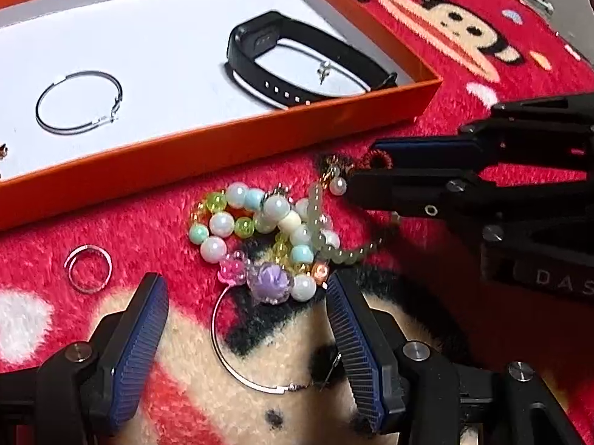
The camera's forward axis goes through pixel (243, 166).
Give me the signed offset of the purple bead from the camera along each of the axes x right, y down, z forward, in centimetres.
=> (0.7, 3.5, 12.6)
